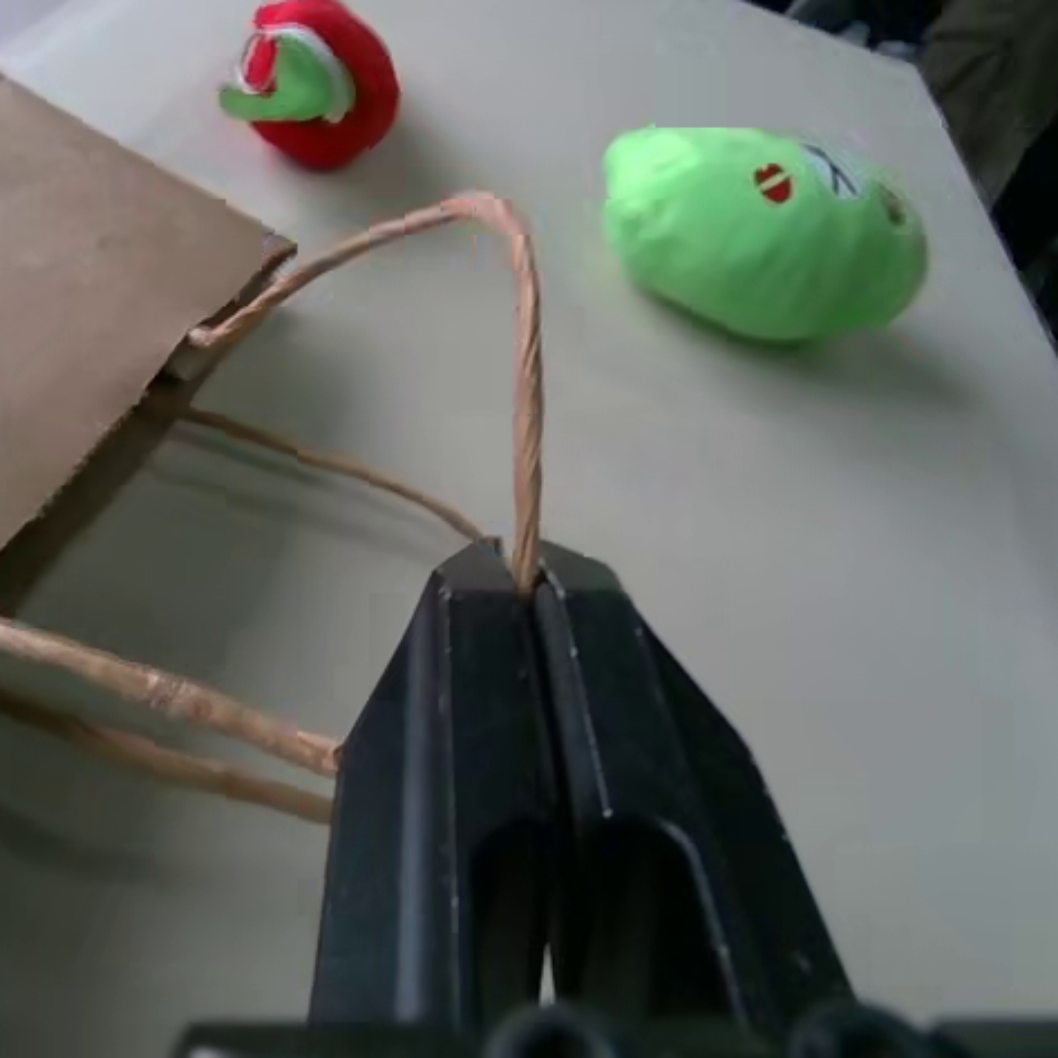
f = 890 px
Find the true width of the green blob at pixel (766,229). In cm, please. 5.9 cm
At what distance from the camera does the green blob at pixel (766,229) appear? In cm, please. The depth is 23.8 cm.
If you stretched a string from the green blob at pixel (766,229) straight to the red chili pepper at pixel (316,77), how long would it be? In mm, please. It's about 128 mm.
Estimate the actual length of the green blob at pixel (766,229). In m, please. It's about 0.091 m long.
